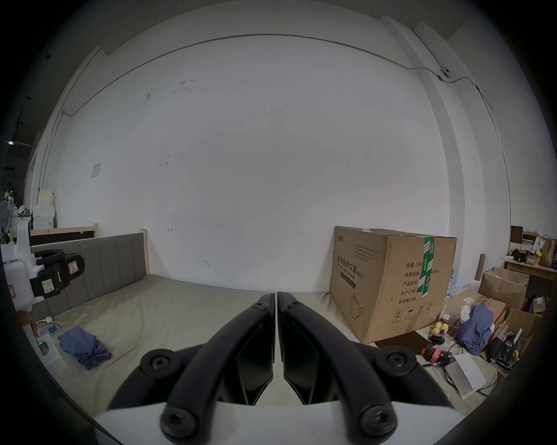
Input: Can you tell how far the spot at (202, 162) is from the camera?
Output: Around 110.0cm
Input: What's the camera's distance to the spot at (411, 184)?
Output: Around 112.8cm
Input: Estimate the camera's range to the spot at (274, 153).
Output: Around 111.0cm
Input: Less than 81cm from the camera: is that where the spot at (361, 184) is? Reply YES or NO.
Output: NO
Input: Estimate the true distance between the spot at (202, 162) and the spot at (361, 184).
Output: Around 119.8cm
